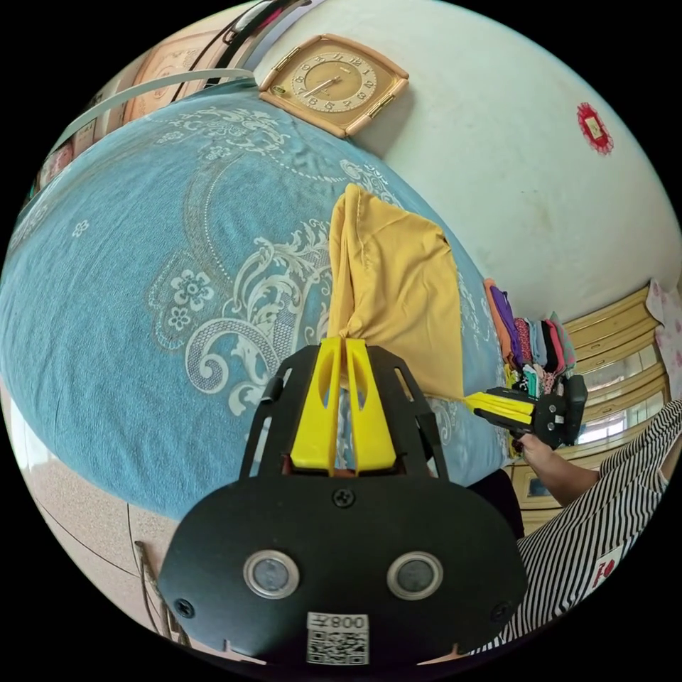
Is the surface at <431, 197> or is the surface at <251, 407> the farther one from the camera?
surface at <431, 197>
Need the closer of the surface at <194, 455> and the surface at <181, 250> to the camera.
surface at <194, 455>
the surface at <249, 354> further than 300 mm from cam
Nope.
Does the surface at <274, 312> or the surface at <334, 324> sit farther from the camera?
surface at <334, 324>
